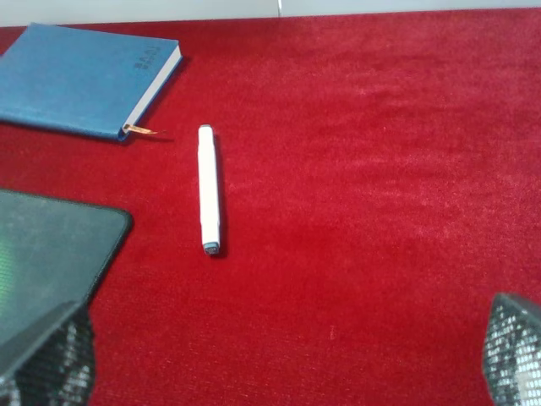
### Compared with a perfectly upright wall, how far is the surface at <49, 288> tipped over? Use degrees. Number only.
89

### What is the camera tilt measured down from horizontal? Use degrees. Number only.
50

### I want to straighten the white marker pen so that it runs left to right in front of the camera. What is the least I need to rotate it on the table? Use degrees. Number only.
84

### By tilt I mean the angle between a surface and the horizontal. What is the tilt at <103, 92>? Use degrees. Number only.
1

